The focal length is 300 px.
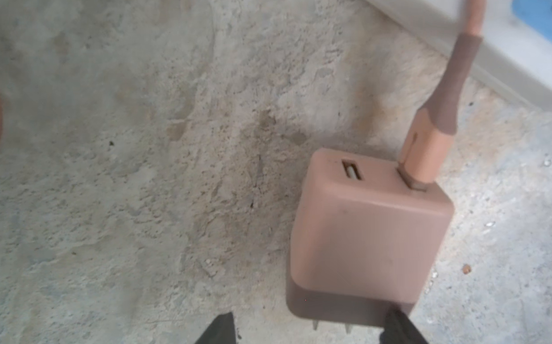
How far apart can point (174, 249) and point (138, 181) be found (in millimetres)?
30

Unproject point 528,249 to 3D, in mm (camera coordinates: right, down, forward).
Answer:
(97, 28, 106)

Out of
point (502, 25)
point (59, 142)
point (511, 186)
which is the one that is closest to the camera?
point (502, 25)

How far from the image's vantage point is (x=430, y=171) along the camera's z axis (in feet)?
0.253

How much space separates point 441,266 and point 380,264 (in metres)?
0.049

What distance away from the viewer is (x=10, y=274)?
0.484 ft

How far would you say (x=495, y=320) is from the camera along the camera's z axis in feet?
0.379

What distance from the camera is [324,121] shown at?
0.107m

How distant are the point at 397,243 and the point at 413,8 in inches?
2.39

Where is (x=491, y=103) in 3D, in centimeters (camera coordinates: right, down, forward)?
(7.5, -2.2, 9.6)

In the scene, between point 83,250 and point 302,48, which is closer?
point 302,48

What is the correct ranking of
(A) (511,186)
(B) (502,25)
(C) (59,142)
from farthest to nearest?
(C) (59,142), (A) (511,186), (B) (502,25)

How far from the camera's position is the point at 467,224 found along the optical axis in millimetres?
108

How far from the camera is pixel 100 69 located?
0.117 meters

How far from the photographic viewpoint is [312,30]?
3.95 inches

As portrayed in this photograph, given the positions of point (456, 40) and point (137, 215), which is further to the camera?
point (137, 215)

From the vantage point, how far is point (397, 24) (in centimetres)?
9.5

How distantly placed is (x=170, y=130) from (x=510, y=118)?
12.4cm

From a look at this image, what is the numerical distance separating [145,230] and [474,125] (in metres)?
0.133

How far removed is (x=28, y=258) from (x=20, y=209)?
21 mm

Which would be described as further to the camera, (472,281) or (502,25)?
(472,281)

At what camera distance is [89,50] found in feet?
0.380

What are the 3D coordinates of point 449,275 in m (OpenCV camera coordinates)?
(0.069, 0.039, 0.114)
